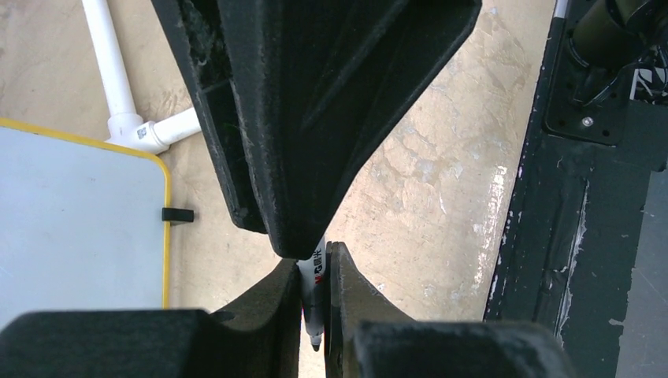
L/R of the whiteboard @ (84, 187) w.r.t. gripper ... left
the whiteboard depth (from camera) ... 271 mm
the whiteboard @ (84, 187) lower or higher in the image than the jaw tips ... higher
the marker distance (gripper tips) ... 35 mm
